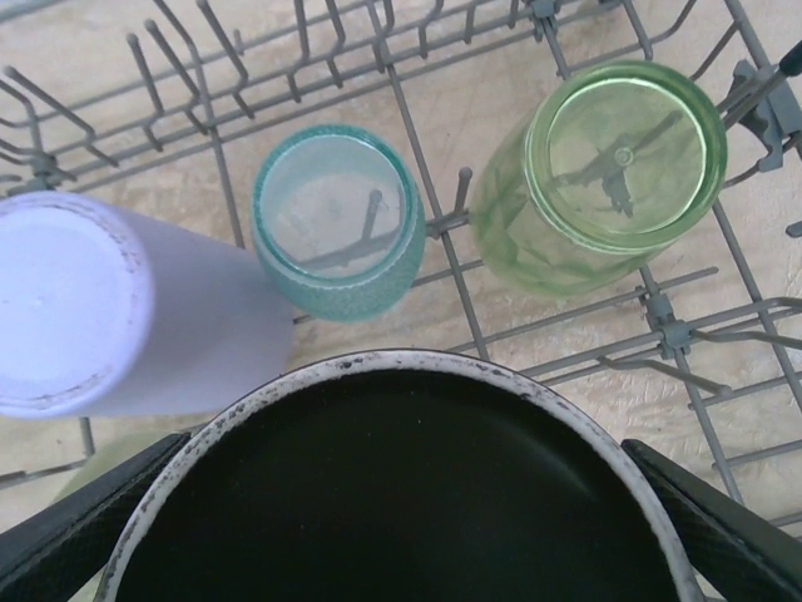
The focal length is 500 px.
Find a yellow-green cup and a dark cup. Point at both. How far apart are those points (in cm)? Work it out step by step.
Yellow-green cup: at (614, 169), depth ≈ 16.0 cm
Dark cup: at (401, 491), depth ≈ 8.5 cm
Offset across the image ≈ 10.2 cm
Depth offset = 16.0 - 8.5 = 7.5 cm
Straight-line distance = sqrt(offset across the image^2 + depth offset^2) = sqrt(10.2^2 + 7.5^2) = 12.7 cm
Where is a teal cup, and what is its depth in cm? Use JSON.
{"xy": [336, 220], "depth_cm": 15.9}
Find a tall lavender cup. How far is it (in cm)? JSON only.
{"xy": [114, 307], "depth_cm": 12.8}
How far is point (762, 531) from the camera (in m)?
0.069
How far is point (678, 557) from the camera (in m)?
0.077
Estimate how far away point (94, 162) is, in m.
0.335
